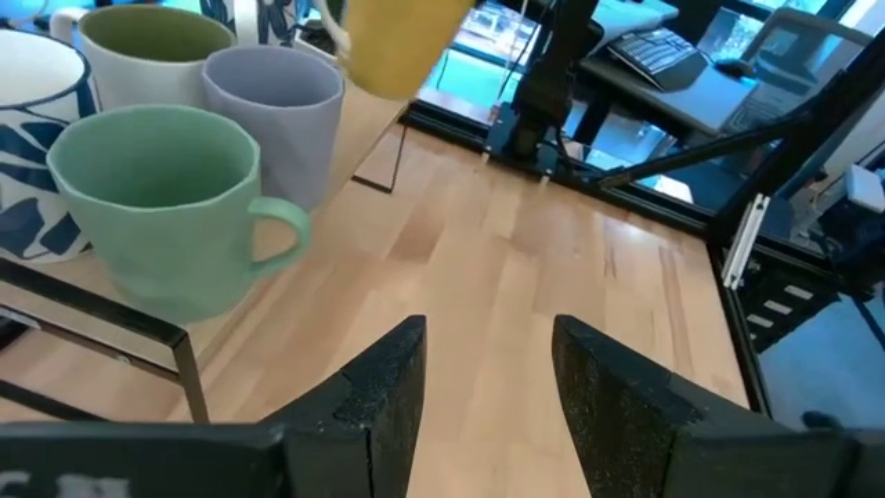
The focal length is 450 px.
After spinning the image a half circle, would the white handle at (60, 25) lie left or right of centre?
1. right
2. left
1.
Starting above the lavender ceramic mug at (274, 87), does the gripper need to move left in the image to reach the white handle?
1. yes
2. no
1.
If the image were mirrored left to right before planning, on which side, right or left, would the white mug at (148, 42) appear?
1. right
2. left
1.
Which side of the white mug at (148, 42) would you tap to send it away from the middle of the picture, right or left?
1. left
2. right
2.
